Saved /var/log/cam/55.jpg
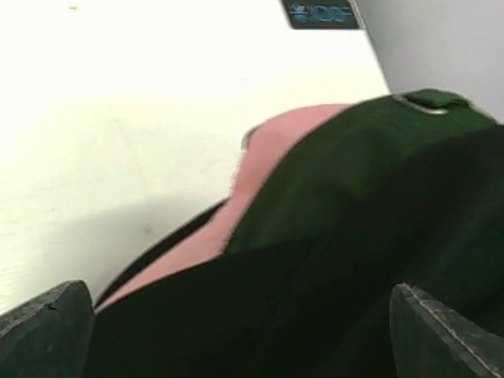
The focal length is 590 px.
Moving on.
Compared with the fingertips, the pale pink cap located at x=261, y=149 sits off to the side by 0.005 metres right.
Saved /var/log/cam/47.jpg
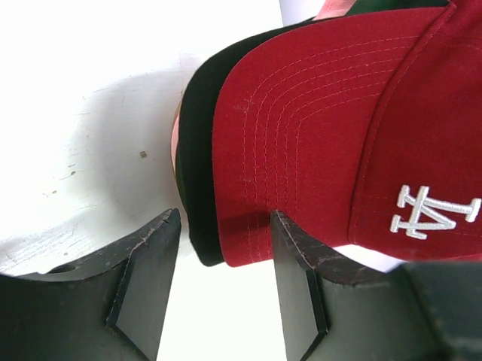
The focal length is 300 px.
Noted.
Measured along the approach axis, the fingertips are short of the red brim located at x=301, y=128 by 0.036 metres.
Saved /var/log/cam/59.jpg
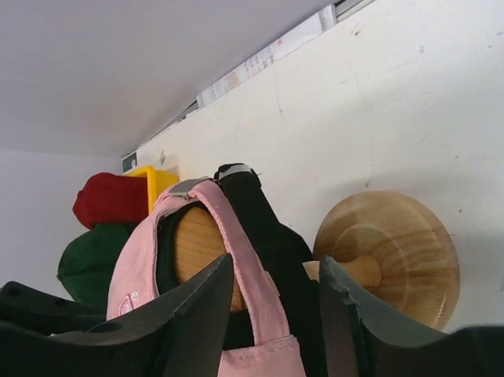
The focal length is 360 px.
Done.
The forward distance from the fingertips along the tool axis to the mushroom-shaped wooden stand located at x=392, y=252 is 0.102 metres.
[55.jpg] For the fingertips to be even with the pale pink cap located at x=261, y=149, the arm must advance 0.109 metres.
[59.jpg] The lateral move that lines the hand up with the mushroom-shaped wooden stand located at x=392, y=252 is 0.098 metres right.
